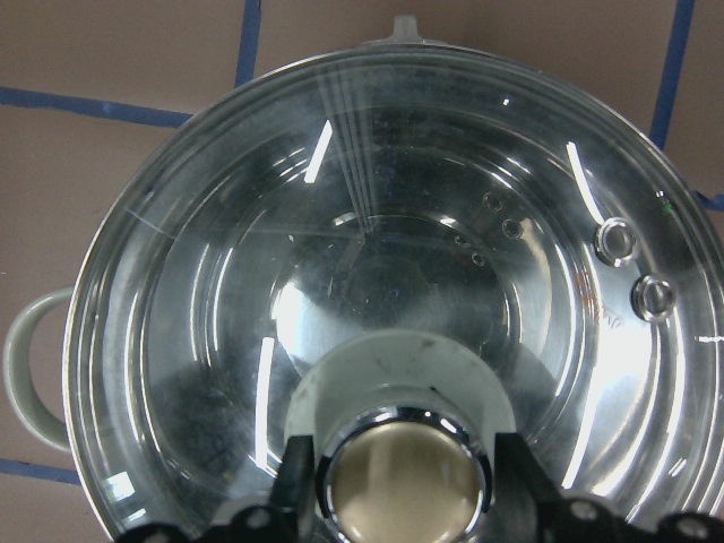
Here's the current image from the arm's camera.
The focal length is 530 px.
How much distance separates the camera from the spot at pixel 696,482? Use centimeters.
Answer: 19.0 cm
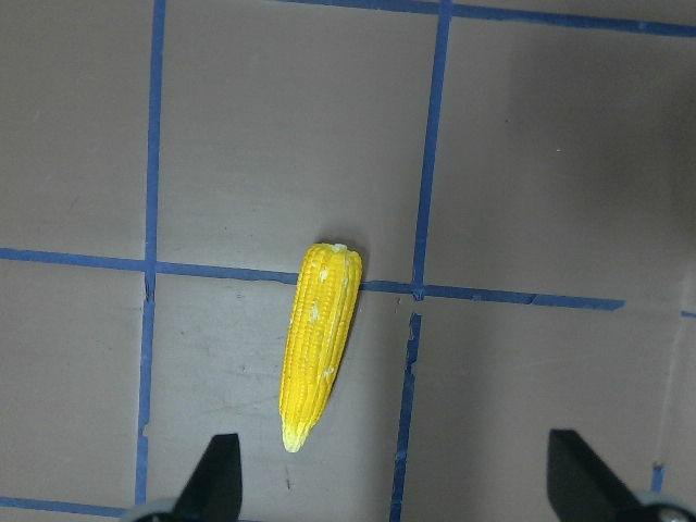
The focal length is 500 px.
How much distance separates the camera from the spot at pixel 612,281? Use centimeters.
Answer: 44.8 cm
